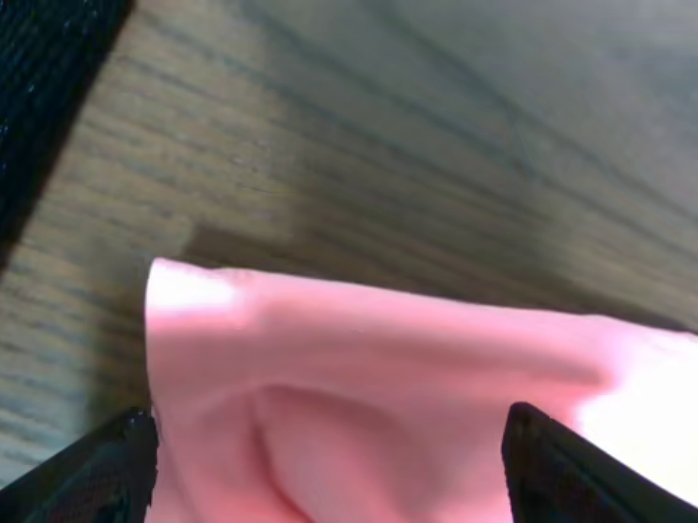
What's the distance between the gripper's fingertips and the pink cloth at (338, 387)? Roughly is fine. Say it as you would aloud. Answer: two centimetres
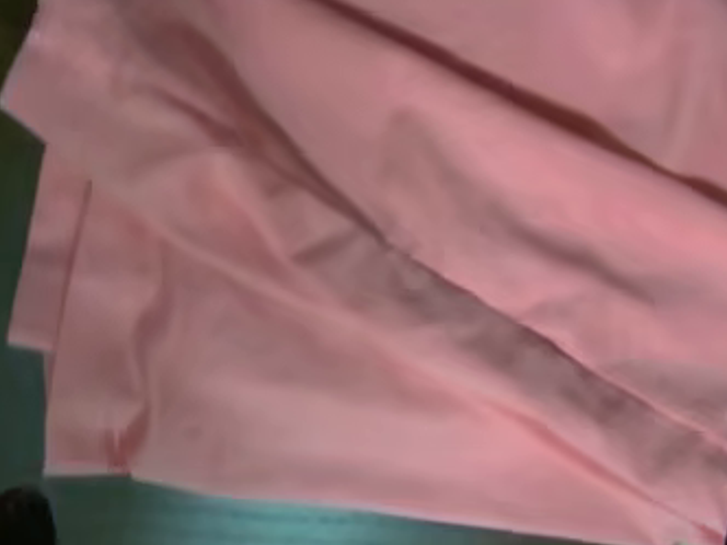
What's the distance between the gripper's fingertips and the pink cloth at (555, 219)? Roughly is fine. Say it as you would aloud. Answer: sixteen centimetres
